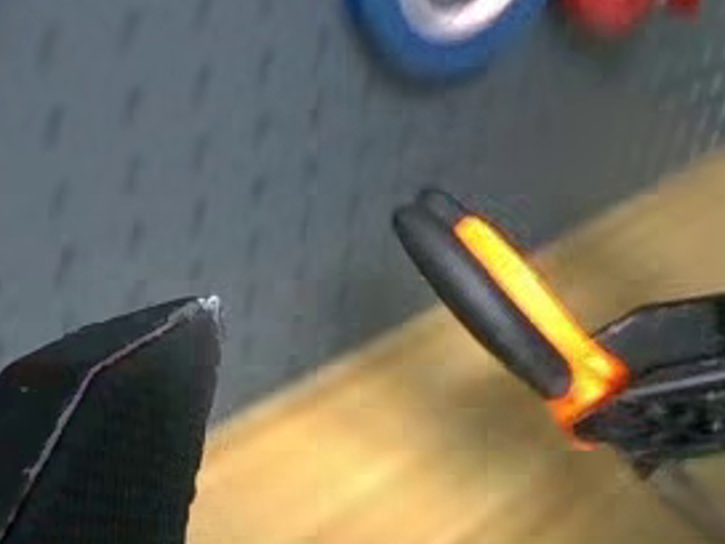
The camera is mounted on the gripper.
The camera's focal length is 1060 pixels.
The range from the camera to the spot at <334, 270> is 0.426 m.
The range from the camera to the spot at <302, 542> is 0.394 m.
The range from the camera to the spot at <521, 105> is 0.445 m.
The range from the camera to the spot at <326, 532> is 0.398 m.
